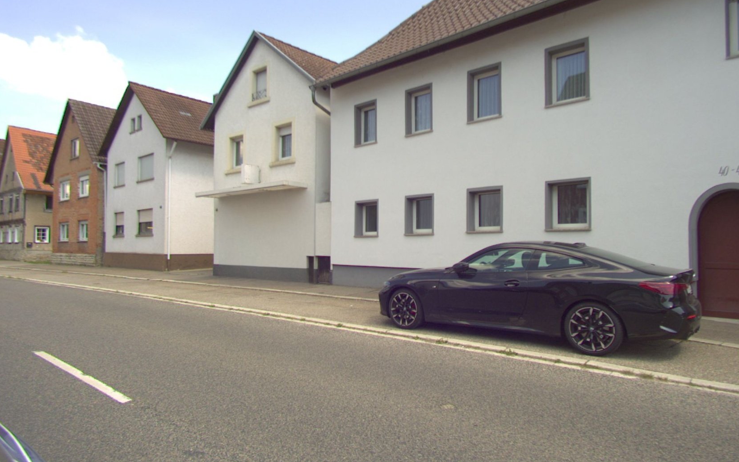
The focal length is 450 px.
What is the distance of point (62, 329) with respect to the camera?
797cm

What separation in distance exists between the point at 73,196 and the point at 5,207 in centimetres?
1839

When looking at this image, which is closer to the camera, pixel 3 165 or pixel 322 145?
pixel 322 145

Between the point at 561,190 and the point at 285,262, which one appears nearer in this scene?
the point at 561,190

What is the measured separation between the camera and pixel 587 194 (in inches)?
356

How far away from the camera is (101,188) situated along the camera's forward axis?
88.9ft

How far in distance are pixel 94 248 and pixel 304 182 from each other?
18826mm

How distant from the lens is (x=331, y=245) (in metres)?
13.7

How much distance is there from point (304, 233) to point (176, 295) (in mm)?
4200

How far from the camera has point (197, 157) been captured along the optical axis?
74.6ft

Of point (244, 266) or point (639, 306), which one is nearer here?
point (639, 306)

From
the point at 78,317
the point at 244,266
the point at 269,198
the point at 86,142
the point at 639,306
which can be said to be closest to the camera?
the point at 639,306

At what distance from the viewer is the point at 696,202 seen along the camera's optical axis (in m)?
7.60

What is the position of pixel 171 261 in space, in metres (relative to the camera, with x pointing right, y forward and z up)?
(-9.54, 21.68, -1.42)

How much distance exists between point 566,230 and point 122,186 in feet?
79.8

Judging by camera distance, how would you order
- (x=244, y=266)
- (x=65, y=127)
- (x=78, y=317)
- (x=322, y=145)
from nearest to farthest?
1. (x=78, y=317)
2. (x=322, y=145)
3. (x=244, y=266)
4. (x=65, y=127)

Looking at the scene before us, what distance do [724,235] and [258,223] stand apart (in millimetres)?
13368

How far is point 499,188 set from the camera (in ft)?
33.0

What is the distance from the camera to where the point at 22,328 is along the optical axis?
8.15 m

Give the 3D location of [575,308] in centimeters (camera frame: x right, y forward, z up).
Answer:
(267, 572, -98)

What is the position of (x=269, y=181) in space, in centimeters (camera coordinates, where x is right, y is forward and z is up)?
(-355, 1594, 173)

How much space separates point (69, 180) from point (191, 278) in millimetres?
17694

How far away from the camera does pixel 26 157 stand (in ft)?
131
